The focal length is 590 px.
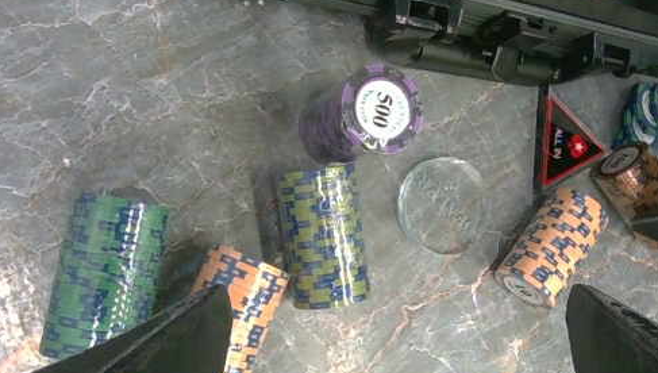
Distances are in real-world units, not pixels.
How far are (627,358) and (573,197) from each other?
10.07 inches

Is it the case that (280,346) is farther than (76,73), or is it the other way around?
(280,346)

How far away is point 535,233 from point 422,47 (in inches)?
4.96

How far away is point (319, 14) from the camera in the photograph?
1.055ft

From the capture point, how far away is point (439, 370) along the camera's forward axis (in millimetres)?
337

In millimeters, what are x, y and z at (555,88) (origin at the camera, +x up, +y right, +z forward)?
(65, 150, 374)

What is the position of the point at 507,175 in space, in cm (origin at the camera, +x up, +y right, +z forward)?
(0.7, 11.3, 35.9)

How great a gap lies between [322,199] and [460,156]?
11.2cm

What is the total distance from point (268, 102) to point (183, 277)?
98 millimetres

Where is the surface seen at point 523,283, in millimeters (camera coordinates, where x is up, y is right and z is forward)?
(-56, 112, 324)

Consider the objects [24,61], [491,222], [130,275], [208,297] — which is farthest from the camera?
[491,222]

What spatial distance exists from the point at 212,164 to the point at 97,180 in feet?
0.170

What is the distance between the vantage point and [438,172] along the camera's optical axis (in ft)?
1.102

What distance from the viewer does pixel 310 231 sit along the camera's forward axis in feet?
0.912

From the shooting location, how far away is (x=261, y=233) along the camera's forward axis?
1.004ft

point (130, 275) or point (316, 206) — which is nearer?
point (130, 275)

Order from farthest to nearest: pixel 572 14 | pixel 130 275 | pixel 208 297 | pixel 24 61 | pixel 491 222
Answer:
pixel 491 222 → pixel 572 14 → pixel 24 61 → pixel 130 275 → pixel 208 297

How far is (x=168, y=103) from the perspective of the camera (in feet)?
0.965

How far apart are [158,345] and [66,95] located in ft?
0.673

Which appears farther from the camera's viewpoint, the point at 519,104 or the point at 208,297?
the point at 519,104

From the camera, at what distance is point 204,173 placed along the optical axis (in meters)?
0.298

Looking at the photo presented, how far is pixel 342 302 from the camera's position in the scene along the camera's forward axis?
27.9 centimetres

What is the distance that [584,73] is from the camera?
326 mm
